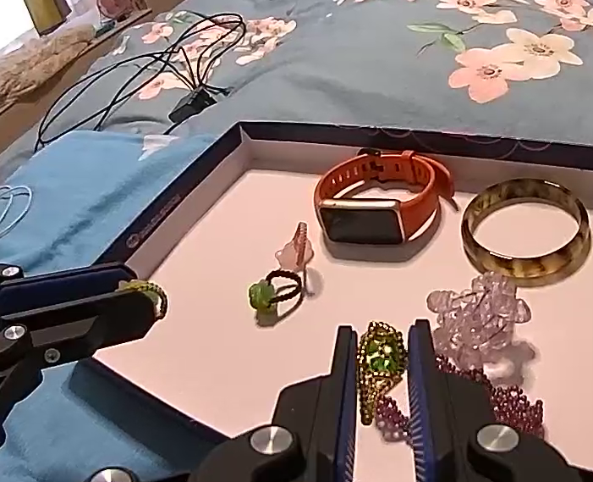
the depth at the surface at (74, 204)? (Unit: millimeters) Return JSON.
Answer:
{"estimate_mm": 405}
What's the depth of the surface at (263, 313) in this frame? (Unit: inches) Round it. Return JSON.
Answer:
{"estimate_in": 10}
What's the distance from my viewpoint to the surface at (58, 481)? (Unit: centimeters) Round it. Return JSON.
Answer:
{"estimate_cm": 21}
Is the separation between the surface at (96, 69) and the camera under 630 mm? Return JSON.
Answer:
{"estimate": false}
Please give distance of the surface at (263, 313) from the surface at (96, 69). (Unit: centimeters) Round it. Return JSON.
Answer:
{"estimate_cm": 100}
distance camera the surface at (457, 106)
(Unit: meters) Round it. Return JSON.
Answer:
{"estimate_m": 0.45}
